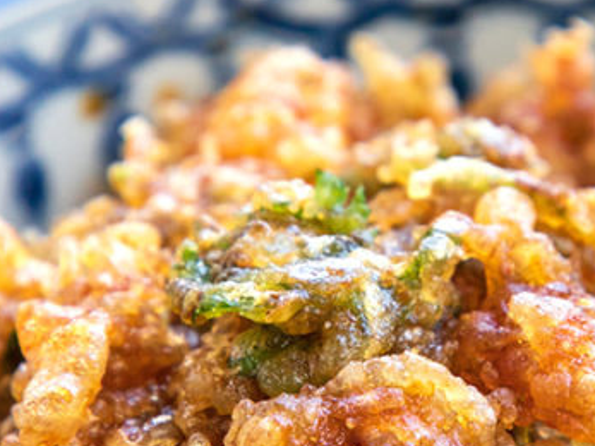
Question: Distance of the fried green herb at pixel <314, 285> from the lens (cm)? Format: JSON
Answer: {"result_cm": 24.3}

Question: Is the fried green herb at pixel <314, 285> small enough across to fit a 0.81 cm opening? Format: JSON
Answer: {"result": false}

